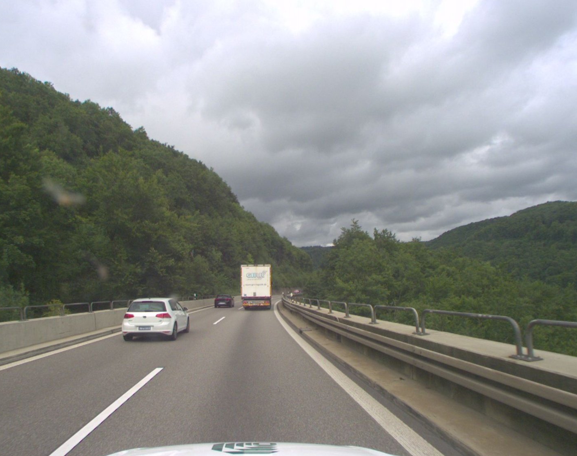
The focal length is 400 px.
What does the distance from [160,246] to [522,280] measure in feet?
194

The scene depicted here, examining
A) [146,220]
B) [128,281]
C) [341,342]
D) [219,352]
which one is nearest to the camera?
[219,352]

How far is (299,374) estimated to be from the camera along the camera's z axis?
7.18 m

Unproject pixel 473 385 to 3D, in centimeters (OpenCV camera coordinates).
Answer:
(202, 173, 444)

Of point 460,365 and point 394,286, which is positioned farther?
point 394,286

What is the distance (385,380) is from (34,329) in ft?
32.1

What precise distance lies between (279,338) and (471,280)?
171 feet

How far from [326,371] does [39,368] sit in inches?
230

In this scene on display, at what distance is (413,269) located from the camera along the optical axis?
72504mm

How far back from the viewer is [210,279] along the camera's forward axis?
5684 cm

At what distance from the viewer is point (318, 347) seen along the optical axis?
35.0 ft

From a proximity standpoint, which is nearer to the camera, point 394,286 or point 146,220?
point 146,220

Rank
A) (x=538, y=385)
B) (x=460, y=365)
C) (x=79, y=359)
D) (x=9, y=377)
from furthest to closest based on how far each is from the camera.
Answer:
(x=79, y=359), (x=9, y=377), (x=460, y=365), (x=538, y=385)

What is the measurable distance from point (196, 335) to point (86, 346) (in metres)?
4.17

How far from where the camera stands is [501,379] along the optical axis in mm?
3955

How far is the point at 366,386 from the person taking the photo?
20.4 feet

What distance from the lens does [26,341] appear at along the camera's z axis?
982 centimetres

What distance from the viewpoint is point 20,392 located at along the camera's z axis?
216 inches

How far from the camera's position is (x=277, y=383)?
6366 mm

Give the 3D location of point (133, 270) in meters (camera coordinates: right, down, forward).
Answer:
(-12.94, 3.38, 31.38)

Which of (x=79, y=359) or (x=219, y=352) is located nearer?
(x=79, y=359)

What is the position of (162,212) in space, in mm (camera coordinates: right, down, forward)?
(-12727, -1535, 39068)

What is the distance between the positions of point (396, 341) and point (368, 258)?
197 ft
